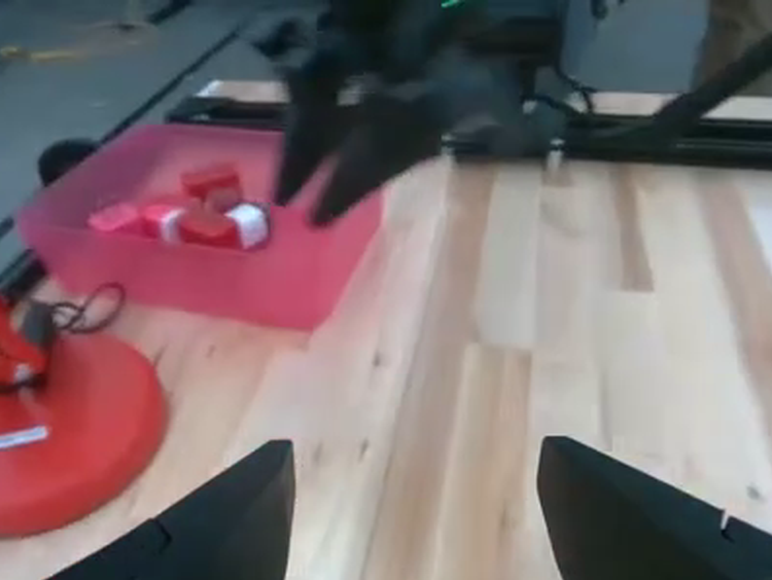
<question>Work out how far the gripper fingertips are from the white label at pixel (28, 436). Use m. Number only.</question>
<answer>0.335</answer>
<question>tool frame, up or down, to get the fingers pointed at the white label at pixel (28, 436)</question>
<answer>down</answer>
